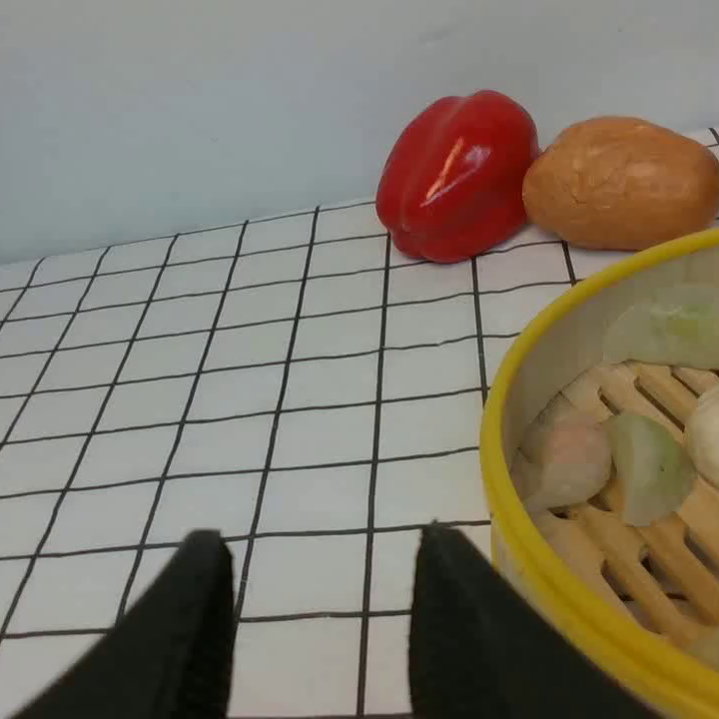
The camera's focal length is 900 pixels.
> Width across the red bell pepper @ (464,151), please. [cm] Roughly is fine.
7 cm.
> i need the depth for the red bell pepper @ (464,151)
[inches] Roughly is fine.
18 in.
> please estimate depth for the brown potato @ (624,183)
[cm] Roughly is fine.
42 cm.
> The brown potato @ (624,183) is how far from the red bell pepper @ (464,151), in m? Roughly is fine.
0.08 m.
